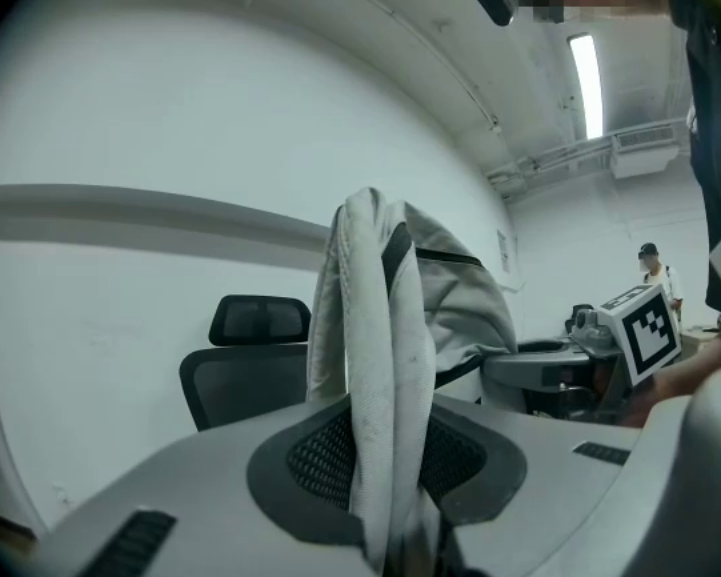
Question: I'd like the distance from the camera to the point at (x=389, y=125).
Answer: 43.4 inches

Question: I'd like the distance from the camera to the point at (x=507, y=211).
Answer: 98.1 inches

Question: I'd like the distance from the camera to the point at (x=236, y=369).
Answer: 21.6 inches

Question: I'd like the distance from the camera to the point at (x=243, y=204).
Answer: 22.9 inches

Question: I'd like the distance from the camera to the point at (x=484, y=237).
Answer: 67.4 inches

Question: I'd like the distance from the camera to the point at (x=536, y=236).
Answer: 86.4 inches

